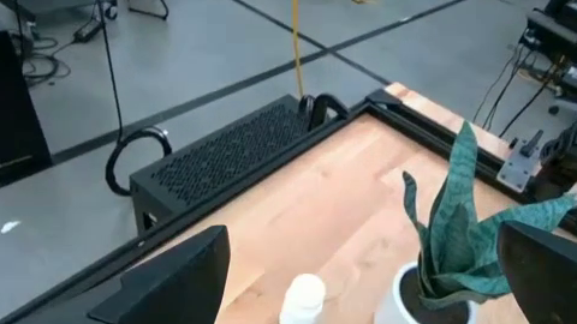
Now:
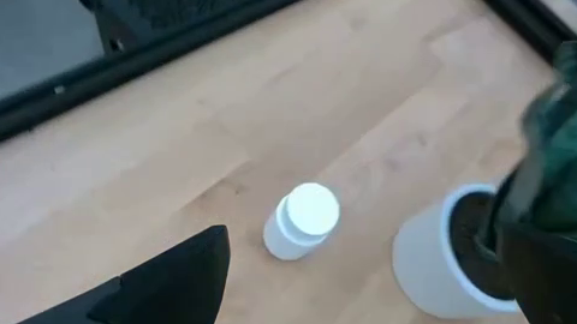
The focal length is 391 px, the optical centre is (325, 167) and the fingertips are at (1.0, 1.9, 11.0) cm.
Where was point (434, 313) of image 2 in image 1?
out of view
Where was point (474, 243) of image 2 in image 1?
[420, 299]
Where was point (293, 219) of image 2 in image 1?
[294, 300]
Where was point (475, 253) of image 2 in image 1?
[422, 307]
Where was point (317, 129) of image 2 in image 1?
[307, 247]
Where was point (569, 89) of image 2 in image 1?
[439, 190]
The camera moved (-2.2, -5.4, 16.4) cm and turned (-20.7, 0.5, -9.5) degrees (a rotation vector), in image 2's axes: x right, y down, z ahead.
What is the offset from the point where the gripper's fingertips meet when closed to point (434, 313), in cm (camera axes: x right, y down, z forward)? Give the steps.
Same point in image 1: out of view, so can't triangulate
Depth by eye ≈ 31.7 cm
Right of the camera ≈ 8.9 cm
Down from the camera ≈ 12.0 cm
Offset = (right, down, depth) - fingertips = (8.9, 12.0, 31.7) - (1.0, 1.9, 11.0) = (7.9, 10.1, 20.7) cm
If I closed now, would that point be between the fingertips? no
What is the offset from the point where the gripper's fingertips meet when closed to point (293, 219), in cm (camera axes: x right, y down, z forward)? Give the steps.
Same point in image 1: (294, 300)
Lens distortion: small
With the camera's turn undone = (294, 300) rotated by (20.7, -0.5, 9.5) degrees = (283, 148)
Disparity in y = 148 - 219 = -71 px
Pixels from centre = 148 - 167 = -19 px
Depth = (focal length · move down - pixels from centre · move ahead) / disparity = (391 · (-5.4) - (-19) · 16.4) / (-71) = (-2111.4 - (-311.6)) / (-71) = -1799.8 / (-71) = 25.3 cm
Right of the camera = (x - centre x) · depth / focal length = (293 - 325) · 25.3 / 391 = -2.1 cm
Down from the camera = (y - centre y) · depth / focal length = (219 - 167) · 25.3 / 391 = 3.4 cm
Offset = (right, down, depth) - fingertips = (-2.1, 3.4, 25.3) - (1.0, 1.9, 11.0) = (-3.1, 1.5, 14.3) cm
If I closed now, would that point be between the fingertips? no
